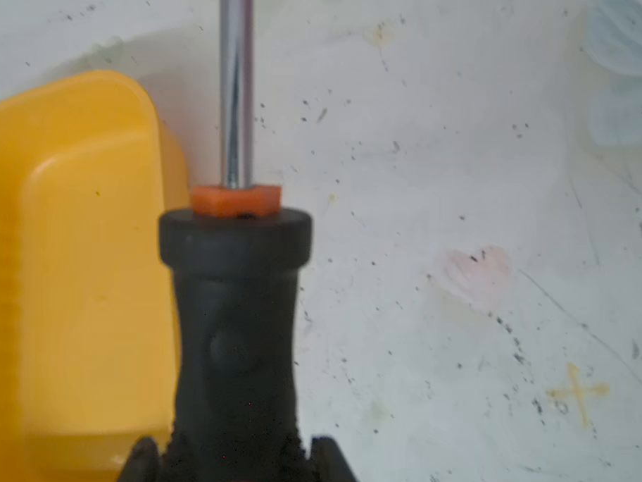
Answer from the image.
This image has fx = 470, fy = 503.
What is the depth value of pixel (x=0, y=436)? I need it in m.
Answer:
0.287
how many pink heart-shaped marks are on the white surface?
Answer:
There is one pink heart-shaped mark.
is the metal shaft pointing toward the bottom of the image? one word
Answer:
No
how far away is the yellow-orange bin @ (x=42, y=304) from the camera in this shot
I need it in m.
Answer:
0.309
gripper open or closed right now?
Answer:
It looks closed on the black handle, though only the tips of the gripper are visible at the bottom edge.
